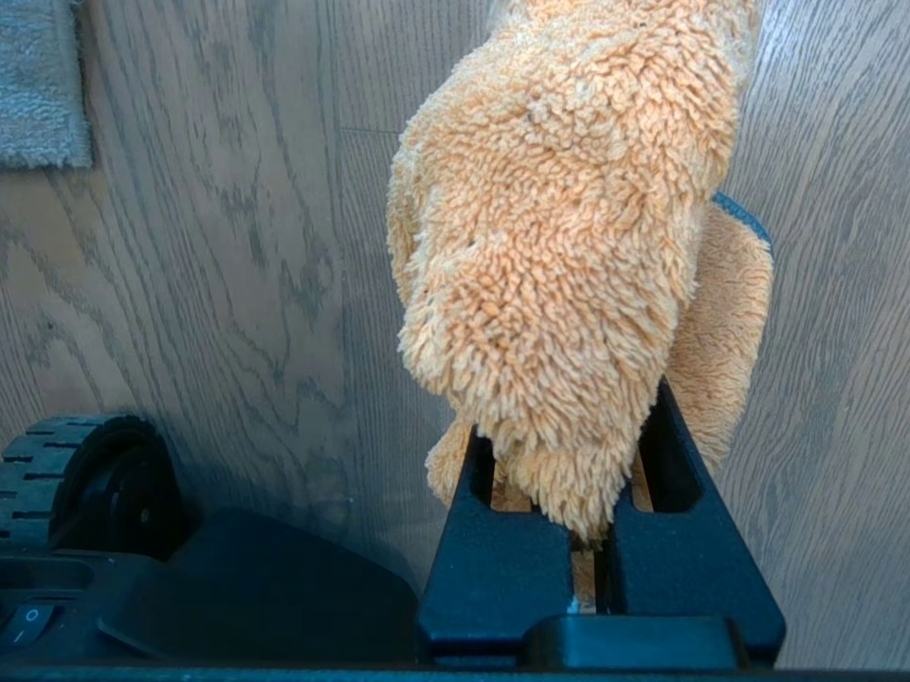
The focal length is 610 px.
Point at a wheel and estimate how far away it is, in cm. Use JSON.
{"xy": [47, 476], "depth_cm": 39.5}
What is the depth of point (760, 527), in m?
0.543
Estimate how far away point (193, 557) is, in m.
0.425
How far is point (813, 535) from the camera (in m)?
0.545
